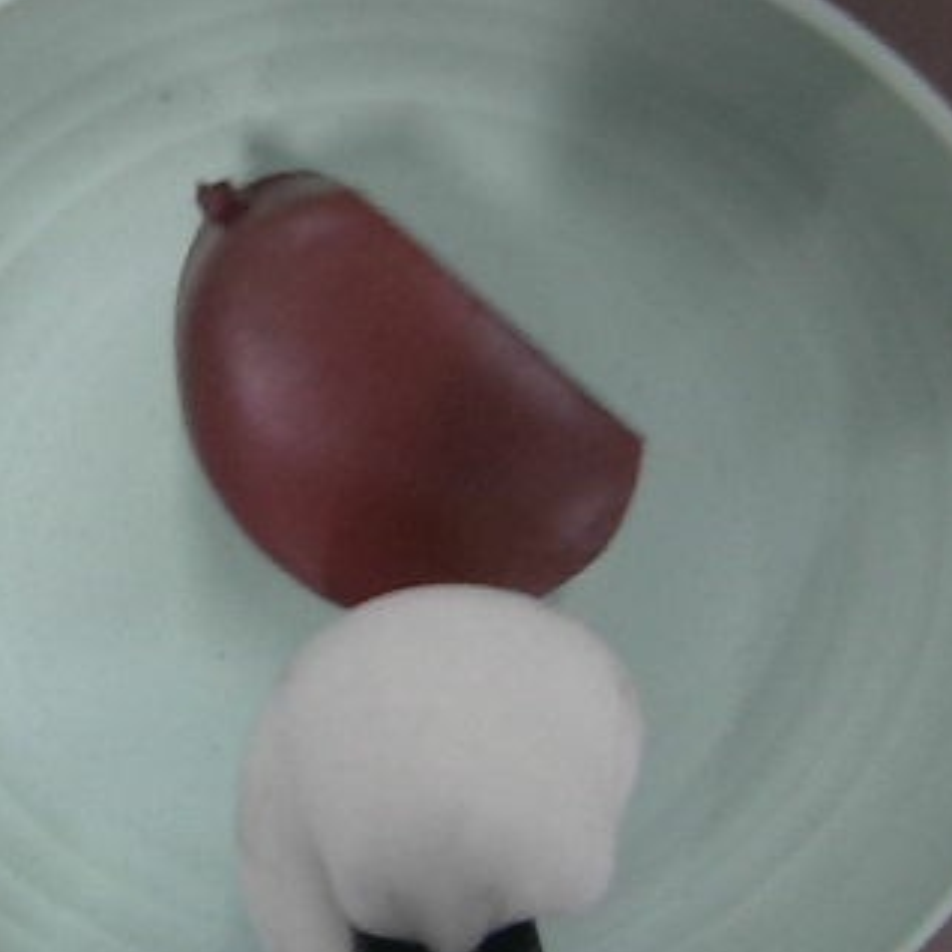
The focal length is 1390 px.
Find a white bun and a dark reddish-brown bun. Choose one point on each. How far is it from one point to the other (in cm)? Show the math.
White bun: at (441, 776), depth: about 15.5 cm
Dark reddish-brown bun: at (381, 396), depth: about 16.2 cm
Offset in the image plane: about 4.3 cm
Depth offset = 16.2 - 15.5 = 0.7 cm
Distance = sqrt(offset in the image plane^2 + depth offset^2) = sqrt(4.3^2 + 0.7^2) = 4.4 cm
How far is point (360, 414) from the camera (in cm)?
16.3
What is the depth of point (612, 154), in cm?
18.7
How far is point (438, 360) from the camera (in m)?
0.163
